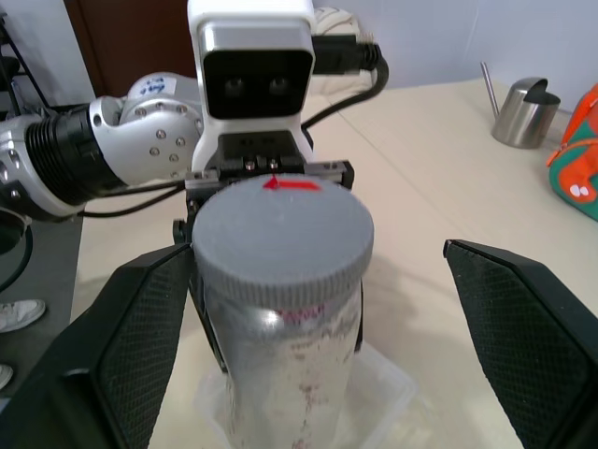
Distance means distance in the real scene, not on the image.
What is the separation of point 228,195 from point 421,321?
0.877 feet

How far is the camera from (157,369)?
7.4 cm

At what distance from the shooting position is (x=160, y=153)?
212 mm

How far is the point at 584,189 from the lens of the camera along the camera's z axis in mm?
432

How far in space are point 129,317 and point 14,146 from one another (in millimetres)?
191

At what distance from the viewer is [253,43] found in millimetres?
123

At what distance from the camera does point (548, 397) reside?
64mm

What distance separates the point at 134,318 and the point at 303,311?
3.7 cm

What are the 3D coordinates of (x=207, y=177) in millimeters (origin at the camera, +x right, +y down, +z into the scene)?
(-36, -19, 155)

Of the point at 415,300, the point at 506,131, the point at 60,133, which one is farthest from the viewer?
the point at 506,131

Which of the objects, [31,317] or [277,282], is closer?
[277,282]

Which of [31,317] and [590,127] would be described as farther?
[31,317]

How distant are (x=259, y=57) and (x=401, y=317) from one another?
0.863 feet

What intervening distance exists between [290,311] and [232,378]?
46 millimetres

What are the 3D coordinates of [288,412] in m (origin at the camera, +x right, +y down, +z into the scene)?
(-0.001, 0.059, 0.115)

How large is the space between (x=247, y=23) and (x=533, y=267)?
111 millimetres

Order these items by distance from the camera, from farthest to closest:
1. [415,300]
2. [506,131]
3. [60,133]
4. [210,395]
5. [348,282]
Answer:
[506,131] > [415,300] > [210,395] > [60,133] > [348,282]

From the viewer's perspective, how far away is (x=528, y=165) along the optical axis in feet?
1.774

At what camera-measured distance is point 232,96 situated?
14.6cm

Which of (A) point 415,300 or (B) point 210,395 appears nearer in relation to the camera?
(B) point 210,395

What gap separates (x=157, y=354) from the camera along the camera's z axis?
7.5cm

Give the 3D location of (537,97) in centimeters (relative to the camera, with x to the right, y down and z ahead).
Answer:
(36.8, -18.9, 54.9)

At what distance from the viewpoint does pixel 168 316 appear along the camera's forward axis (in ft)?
0.267
